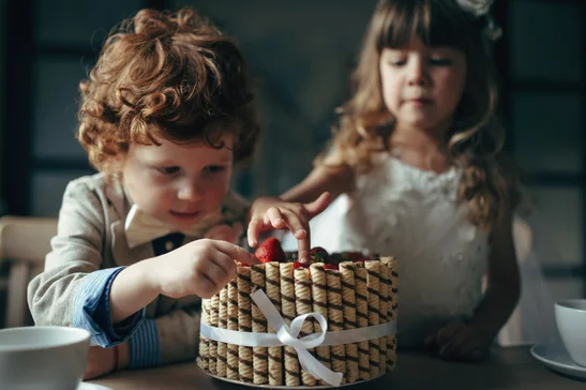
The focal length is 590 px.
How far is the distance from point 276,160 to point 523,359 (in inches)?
116

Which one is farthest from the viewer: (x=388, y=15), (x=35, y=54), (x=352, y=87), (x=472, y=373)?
(x=35, y=54)

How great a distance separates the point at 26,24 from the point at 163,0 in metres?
0.61

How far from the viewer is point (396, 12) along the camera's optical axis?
1058 millimetres

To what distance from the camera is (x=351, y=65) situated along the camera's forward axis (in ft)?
5.08

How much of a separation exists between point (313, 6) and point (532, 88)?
172cm

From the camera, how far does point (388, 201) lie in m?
1.13

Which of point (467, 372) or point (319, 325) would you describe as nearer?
point (319, 325)

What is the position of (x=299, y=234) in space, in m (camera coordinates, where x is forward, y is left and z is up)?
(0.77, -0.01, -0.05)

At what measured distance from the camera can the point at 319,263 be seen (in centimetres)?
71

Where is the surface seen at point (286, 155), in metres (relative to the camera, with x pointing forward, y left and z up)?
(3.75, 0.04, 0.25)

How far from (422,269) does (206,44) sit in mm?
570

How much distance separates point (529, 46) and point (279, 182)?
5.35 feet

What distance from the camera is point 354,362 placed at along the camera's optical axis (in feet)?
2.22

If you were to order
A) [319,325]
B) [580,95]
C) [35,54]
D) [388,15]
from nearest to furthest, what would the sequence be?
1. [319,325]
2. [388,15]
3. [35,54]
4. [580,95]

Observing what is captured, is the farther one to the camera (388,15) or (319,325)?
(388,15)

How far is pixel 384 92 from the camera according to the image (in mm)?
1109

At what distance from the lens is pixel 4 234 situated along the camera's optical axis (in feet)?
3.85

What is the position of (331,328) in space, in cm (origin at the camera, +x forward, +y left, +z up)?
(67, -4, -15)

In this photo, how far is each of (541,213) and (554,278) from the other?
340mm

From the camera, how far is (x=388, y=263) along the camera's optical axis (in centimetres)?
74

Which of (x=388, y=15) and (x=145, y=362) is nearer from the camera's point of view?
(x=145, y=362)

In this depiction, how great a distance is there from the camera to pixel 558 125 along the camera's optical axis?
3.13m
